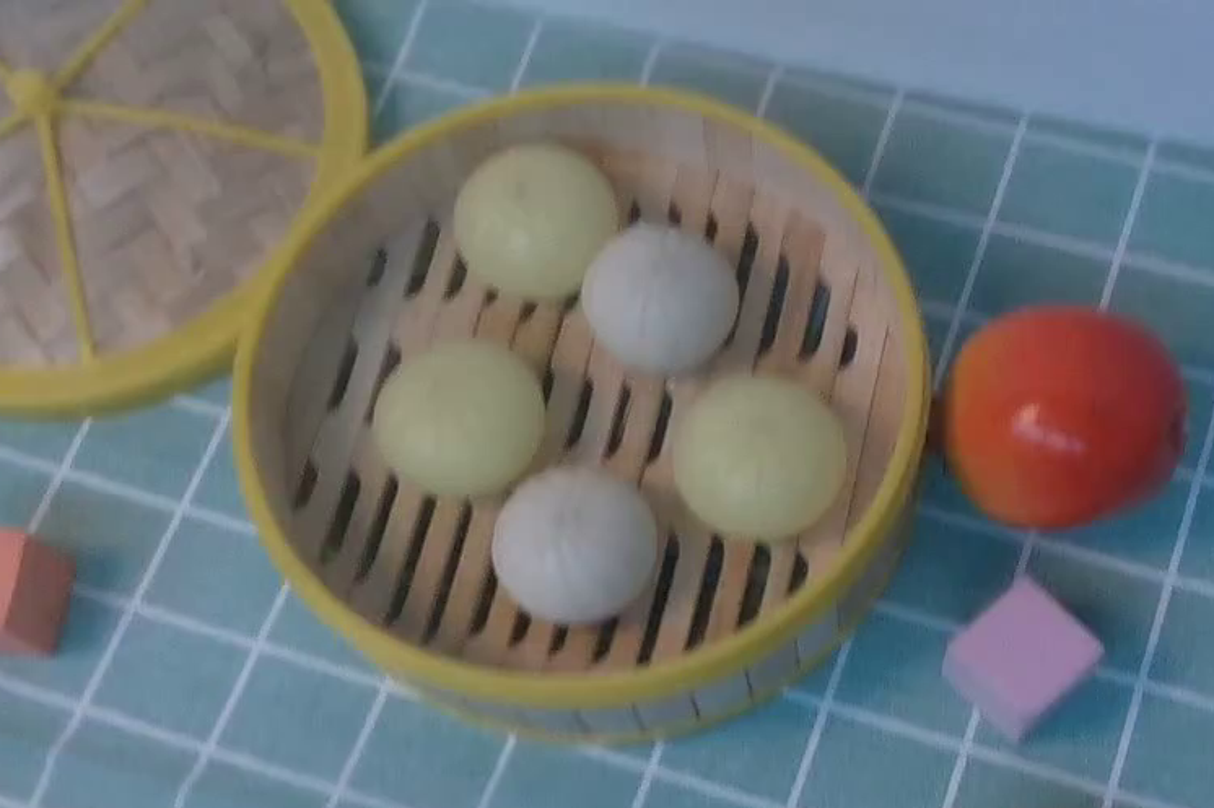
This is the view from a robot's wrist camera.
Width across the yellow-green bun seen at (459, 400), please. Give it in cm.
5.4 centimeters

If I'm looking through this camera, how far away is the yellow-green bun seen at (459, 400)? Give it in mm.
473 millimeters

